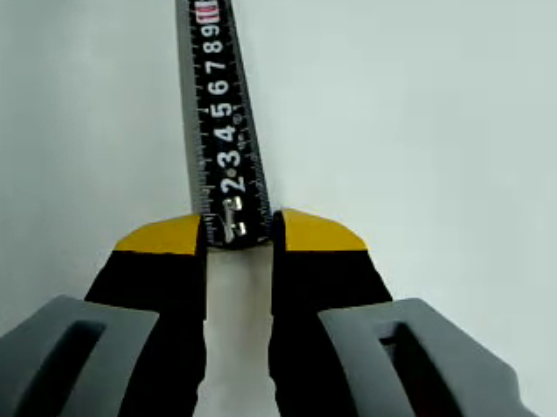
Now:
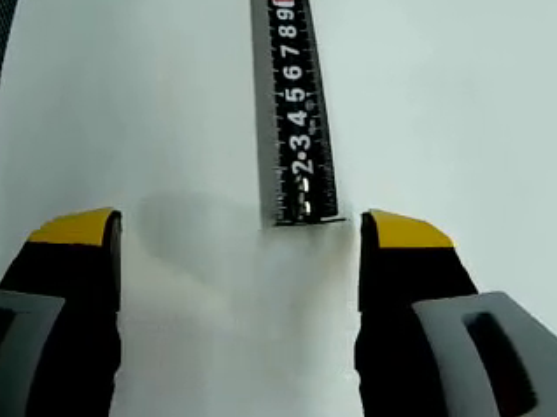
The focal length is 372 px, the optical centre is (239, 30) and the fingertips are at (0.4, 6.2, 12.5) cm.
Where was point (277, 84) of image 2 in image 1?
[201, 101]
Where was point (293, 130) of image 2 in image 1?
[220, 146]
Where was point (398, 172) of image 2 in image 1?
[348, 185]
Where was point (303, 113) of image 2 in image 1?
[231, 127]
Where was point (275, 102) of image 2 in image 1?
[199, 118]
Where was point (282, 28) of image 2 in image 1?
[207, 45]
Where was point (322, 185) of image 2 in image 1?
[255, 202]
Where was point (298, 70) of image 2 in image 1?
[224, 85]
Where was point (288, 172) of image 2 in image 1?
[216, 191]
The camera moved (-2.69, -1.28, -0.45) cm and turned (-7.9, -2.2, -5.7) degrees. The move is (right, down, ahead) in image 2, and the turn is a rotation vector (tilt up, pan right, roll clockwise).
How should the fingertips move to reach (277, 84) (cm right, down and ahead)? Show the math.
Same point in image 1: (201, 101)
Lens distortion: small
Corrected for the turn = (201, 101) rotated by (7.9, 2.2, 5.7) degrees = (212, 45)
Disparity in x = 212 - 277 = -65 px
Pixels from centre = 212 - 239 = -27 px
Depth = (focal length * move right - pixels from centre * move ahead) / disparity = (372 * (-2.69) - (-27) * (-0.45)) / (-65) = (-1000.68 - 12.15) / (-65) = -1012.83 / (-65) = 15.6 cm
Right of the camera = (x - centre x) * depth / focal length = (277 - 239) * 15.6 / 372 = 1.6 cm
Down from the camera = (y - centre y) * depth / focal length = (84 - 30) * 15.6 / 372 = 2.3 cm
Offset = (right, down, depth) - fingertips = (1.6, 2.3, 15.6) - (0.4, 6.2, 12.5) = (1.2, -3.9, 3.1) cm
Is that point where the fingertips would close? no
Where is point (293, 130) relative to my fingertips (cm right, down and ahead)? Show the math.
Same point in image 1: (220, 146)
Lens distortion: small
Corrected for the turn = (220, 146) rotated by (7.9, 2.2, 5.7) degrees = (226, 90)
Disparity in x = 226 - 293 = -67 px
Pixels from centre = 226 - 239 = -13 px
Depth = (focal length * move right - pixels from centre * move ahead) / disparity = (372 * (-2.69) - (-13) * (-0.45)) / (-67) = (-1000.68 - 5.85) / (-67) = -1006.53 / (-67) = 15.0 cm
Right of the camera = (x - centre x) * depth / focal length = (293 - 239) * 15.0 / 372 = 2.2 cm
Down from the camera = (y - centre y) * depth / focal length = (130 - 30) * 15.0 / 372 = 4.0 cm
Offset = (right, down, depth) - fingertips = (2.2, 4.0, 15.0) - (0.4, 6.2, 12.5) = (1.8, -2.2, 2.5) cm
Is that point where the fingertips would close? no
